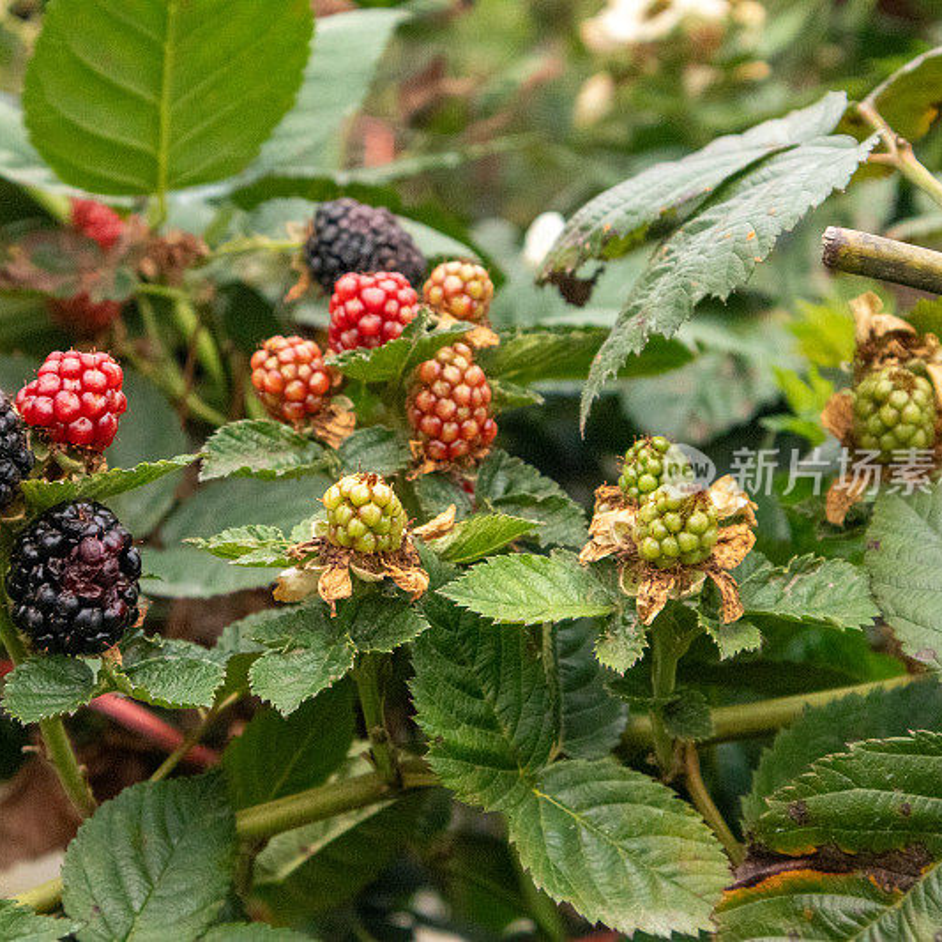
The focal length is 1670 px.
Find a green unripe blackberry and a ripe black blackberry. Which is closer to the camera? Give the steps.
Green unripe blackberry: pixel (893, 412), depth ~ 27.4 cm
Ripe black blackberry: pixel (75, 580), depth ~ 24.0 cm
Comparison: 24.0 < 27.4
Closer to the camera: ripe black blackberry
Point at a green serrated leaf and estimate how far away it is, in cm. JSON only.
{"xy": [721, 244], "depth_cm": 26.4}
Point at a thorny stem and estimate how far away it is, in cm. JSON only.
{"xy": [46, 725], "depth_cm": 26.2}
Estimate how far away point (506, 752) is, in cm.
26.2
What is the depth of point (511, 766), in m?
0.263
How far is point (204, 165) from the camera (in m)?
0.337
